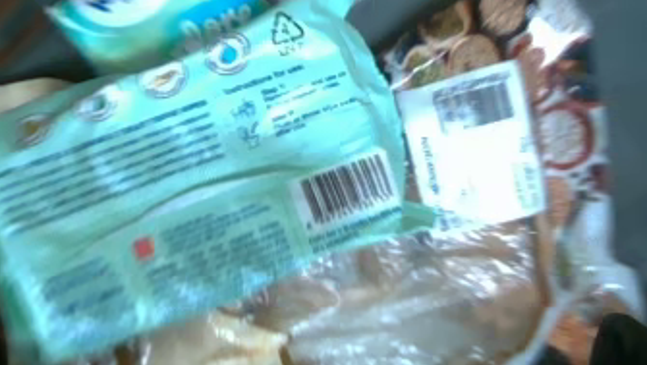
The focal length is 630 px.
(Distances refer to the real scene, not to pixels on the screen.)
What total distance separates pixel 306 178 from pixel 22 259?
0.080 metres

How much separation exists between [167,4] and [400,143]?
8.7 centimetres

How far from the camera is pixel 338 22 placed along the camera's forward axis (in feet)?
0.631

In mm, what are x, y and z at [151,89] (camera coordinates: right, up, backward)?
(-48, 26, -171)

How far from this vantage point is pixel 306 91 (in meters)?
0.179

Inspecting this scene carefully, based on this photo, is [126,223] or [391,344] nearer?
[126,223]

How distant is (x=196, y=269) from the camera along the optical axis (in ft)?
0.570

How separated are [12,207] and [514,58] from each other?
15.6 cm

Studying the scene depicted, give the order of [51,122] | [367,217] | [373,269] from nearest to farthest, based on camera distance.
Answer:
[51,122], [367,217], [373,269]

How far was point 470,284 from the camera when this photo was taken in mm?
210

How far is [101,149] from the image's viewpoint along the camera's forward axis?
0.167m

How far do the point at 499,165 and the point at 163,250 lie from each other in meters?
0.107

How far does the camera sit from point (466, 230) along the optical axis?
206 mm

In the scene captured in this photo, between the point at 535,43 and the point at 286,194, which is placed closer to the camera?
the point at 286,194

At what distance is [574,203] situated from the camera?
8.25 inches

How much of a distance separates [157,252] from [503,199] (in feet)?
0.356

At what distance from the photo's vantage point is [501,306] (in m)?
0.213

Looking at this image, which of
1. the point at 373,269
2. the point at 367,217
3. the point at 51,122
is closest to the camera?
the point at 51,122

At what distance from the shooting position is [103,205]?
167 millimetres

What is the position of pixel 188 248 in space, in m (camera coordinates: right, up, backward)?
(-0.037, -0.018, -0.173)

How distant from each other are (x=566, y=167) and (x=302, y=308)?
3.82 inches

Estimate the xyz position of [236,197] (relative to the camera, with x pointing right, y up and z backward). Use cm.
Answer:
(-2.4, -0.4, -17.5)
